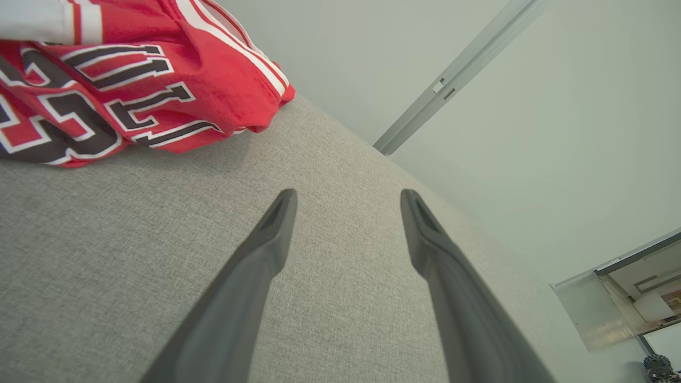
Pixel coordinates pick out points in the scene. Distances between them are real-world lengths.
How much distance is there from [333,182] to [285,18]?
0.514m

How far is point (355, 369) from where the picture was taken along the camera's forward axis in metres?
0.182

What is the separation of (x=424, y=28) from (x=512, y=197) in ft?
1.978

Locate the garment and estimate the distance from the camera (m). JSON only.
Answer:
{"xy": [133, 80], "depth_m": 0.144}

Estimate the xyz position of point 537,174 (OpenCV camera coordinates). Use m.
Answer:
(0.605, -0.026, 0.784)

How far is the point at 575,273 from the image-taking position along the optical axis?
101.7cm

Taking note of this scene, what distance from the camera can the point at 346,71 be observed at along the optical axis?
66.3 cm

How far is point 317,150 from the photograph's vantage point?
32.2 cm

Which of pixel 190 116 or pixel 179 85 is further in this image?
pixel 190 116

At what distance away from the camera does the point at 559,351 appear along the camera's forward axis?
1.295 feet

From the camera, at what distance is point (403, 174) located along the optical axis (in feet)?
1.505

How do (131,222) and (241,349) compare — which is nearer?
(241,349)

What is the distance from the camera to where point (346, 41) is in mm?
623

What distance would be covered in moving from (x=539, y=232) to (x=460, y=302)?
1.107m

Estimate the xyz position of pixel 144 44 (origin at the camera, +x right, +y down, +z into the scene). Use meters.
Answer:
(-0.117, -0.083, 0.151)

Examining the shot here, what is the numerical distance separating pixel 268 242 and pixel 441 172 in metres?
0.820

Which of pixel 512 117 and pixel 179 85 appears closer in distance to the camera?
pixel 179 85

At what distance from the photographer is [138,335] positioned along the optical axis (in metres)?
0.128
